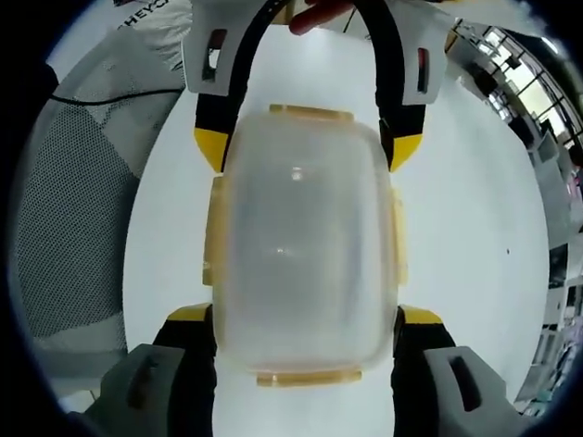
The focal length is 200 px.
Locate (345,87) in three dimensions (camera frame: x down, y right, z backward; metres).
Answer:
(-0.192, 0.076, -0.234)

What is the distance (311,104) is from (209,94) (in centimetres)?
18.0

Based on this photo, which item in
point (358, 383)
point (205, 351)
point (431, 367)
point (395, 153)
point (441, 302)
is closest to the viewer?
point (431, 367)

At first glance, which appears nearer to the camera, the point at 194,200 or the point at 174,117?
the point at 194,200

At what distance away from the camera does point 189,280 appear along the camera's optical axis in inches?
6.31

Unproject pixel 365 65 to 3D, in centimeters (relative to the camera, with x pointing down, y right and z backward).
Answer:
(-28.4, 13.1, -26.1)

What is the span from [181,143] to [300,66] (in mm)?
213

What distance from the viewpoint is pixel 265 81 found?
0.743 feet

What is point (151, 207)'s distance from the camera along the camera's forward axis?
17.5 centimetres

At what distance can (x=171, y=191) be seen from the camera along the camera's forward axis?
18.0cm

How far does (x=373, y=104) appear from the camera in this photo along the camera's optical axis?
0.229 metres

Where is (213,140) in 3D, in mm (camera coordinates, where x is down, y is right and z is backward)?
(-43, -44, -98)

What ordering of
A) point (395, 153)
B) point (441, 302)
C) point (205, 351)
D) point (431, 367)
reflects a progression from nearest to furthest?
point (431, 367), point (205, 351), point (395, 153), point (441, 302)

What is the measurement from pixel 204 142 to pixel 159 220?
12.3 centimetres

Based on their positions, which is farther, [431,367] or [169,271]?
[169,271]

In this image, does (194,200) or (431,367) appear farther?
(194,200)

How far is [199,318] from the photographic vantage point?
7.9 cm

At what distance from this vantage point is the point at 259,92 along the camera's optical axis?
0.722ft

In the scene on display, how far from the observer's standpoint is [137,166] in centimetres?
20.1

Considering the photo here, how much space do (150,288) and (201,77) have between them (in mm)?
192

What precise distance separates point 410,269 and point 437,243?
0.054 meters

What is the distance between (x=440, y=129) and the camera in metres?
0.236
